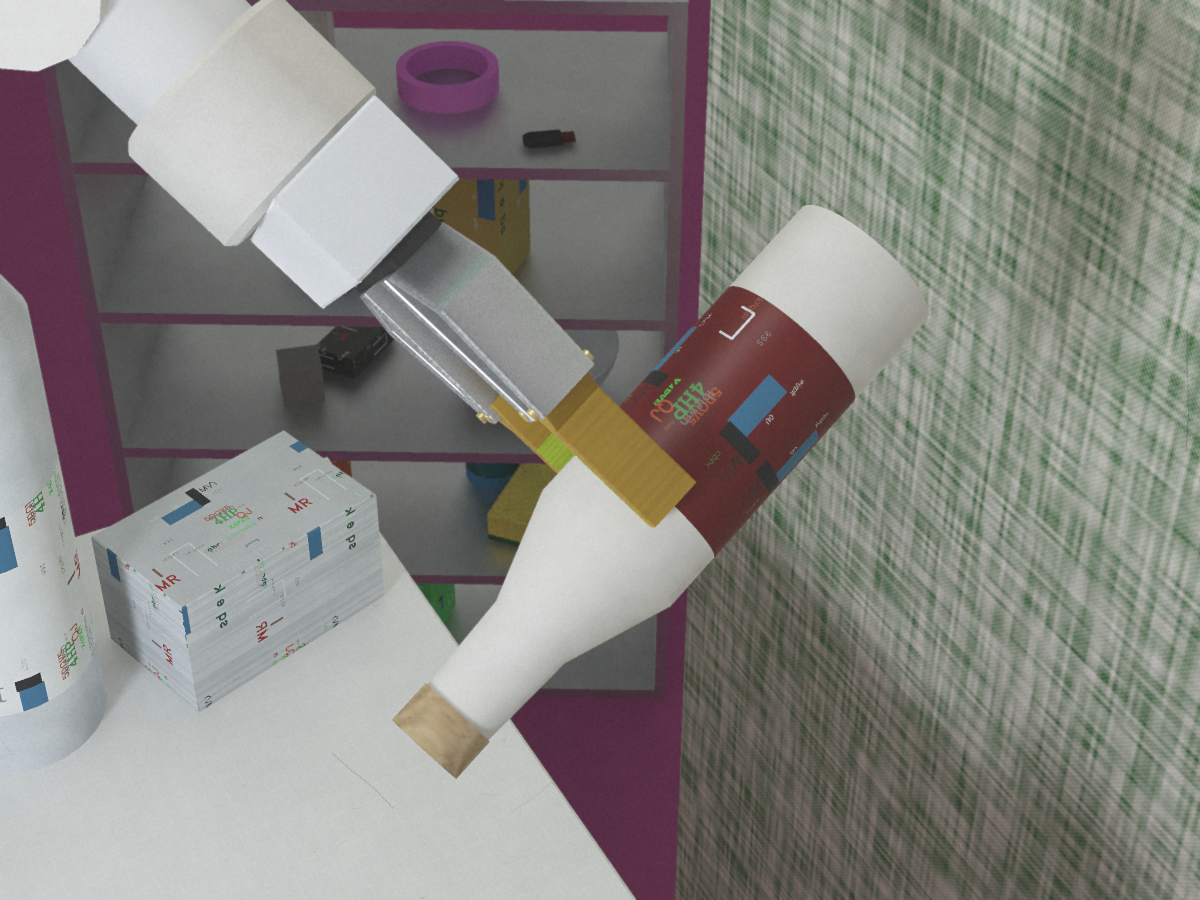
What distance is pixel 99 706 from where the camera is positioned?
1026mm

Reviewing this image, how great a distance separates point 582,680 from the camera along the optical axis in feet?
7.34

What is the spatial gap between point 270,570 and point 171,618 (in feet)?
0.18

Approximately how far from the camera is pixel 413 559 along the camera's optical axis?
214.7 cm

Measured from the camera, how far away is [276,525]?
1.04 metres

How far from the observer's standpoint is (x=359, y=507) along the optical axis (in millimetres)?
1053

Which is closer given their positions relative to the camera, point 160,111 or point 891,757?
point 160,111

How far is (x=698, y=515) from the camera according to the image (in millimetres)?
703

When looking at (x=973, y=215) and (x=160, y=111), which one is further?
(x=973, y=215)

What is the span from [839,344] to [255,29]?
221 millimetres

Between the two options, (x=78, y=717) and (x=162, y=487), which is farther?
(x=162, y=487)

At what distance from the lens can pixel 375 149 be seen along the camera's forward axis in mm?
642

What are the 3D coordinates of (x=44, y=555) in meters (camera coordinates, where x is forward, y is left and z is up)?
(0.943, 0.251, -0.048)

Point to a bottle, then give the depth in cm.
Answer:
(718, 432), 70.3 cm

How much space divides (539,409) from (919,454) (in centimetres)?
48.0

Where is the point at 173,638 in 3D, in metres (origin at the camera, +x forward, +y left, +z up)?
(1.014, 0.207, -0.092)

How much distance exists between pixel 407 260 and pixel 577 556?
119 mm

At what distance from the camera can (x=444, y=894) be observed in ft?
3.10
